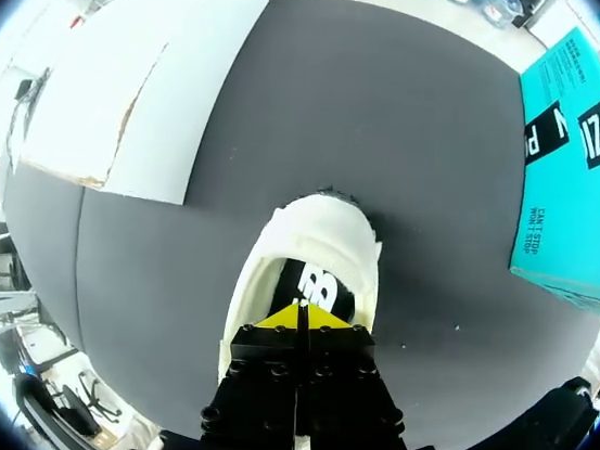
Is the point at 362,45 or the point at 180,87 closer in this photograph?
the point at 180,87

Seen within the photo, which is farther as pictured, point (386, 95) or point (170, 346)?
point (170, 346)

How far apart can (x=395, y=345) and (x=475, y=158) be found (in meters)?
0.20

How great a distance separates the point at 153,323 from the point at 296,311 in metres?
0.22

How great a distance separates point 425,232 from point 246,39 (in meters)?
0.28

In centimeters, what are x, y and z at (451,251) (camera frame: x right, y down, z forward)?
(13.9, 2.4, 17.7)

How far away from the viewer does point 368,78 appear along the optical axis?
7.26 inches

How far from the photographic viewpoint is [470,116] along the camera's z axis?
0.564 feet

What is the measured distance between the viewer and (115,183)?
0.12 metres

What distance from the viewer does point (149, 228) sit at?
0.690 ft

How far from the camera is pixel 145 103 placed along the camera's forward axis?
11.6 cm

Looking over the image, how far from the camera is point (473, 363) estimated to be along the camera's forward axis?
0.17m

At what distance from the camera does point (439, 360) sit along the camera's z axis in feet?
0.58

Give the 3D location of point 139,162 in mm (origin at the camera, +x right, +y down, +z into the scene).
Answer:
(-117, -45, 132)

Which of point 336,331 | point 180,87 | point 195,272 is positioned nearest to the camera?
point 336,331

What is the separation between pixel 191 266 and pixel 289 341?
0.16 m

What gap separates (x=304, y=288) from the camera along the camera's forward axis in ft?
0.47

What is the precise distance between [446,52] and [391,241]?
9.43 inches

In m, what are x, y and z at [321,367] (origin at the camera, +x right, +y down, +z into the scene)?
(0.007, 0.049, 0.068)

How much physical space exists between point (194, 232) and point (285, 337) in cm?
16.1

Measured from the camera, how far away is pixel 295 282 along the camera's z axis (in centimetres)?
14.1

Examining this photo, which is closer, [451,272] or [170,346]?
[451,272]

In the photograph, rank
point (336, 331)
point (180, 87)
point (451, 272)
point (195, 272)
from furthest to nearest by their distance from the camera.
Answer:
point (195, 272) > point (451, 272) > point (180, 87) > point (336, 331)
